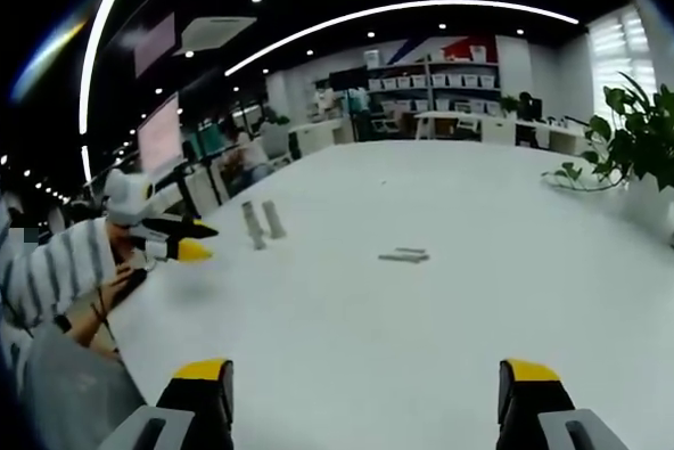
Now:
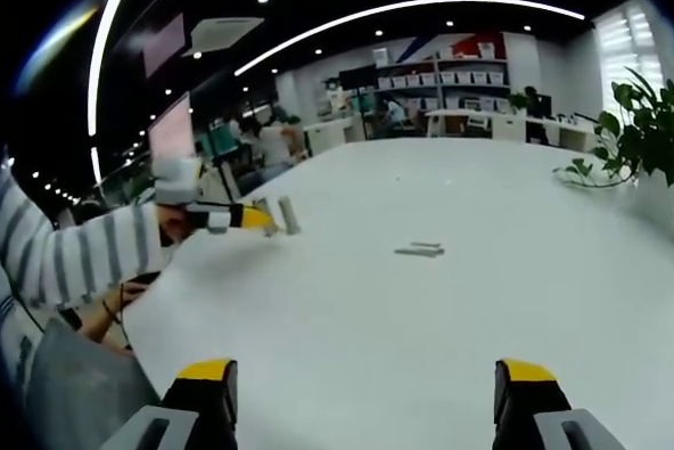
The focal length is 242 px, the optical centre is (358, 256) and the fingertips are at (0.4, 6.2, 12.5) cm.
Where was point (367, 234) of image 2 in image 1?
[352, 238]
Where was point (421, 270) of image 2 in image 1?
[408, 275]
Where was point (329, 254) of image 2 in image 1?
[314, 259]
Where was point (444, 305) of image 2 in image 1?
[430, 312]
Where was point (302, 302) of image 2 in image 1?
[286, 307]
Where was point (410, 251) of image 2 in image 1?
[395, 257]
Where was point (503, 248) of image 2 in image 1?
[491, 254]
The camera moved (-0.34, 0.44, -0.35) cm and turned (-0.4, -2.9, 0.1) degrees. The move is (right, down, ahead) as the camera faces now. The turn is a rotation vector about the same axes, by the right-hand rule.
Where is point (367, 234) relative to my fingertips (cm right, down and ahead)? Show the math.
In image 1: (352, 238)
Lens distortion: small
With the camera's turn undone = (352, 238) rotated by (0.4, 2.9, -0.1) degrees = (364, 236)
Parallax in x = 364 − 367 = -3 px, too small to triangulate
Depth by eye ≈ 35.8 cm
Right of the camera ≈ 1.2 cm
Down from the camera ≈ -3.4 cm
From the fingertips = (right, down, depth) − fingertips = (1.2, -3.4, 35.8) − (0.4, 6.2, 12.5) = (0.8, -9.6, 23.3) cm
Between the fingers? no
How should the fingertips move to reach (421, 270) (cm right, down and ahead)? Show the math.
In image 1: (408, 275)
Lens distortion: small
With the camera's turn undone = (408, 275) rotated by (0.4, 2.9, -0.1) degrees = (421, 273)
Parallax in y = 273 − 270 = 3 px, too small to triangulate
Depth by eye ≈ 27.0 cm
Right of the camera ≈ 7.2 cm
Down from the camera ≈ 1.6 cm
From the fingertips = (right, down, depth) − fingertips = (7.2, 1.6, 27.0) − (0.4, 6.2, 12.5) = (6.8, -4.6, 14.5) cm
Between the fingers? no
